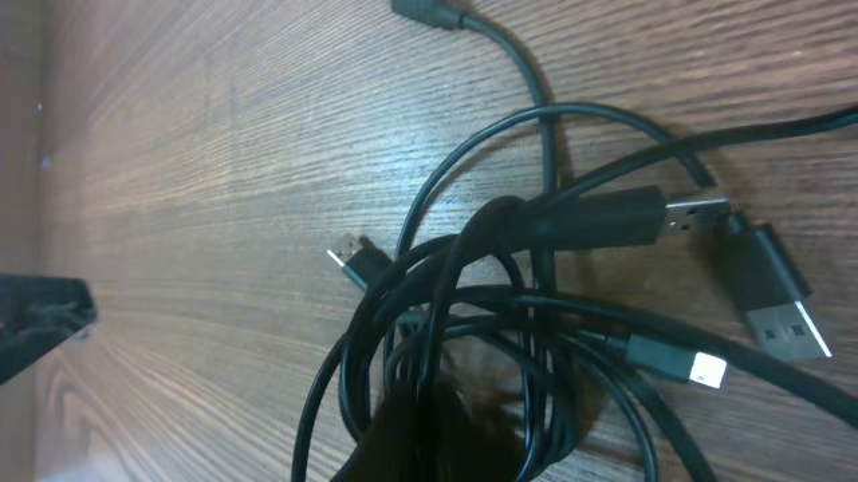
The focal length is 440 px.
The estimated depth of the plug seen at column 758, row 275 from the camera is 97mm.
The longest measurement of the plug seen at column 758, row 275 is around 35mm.
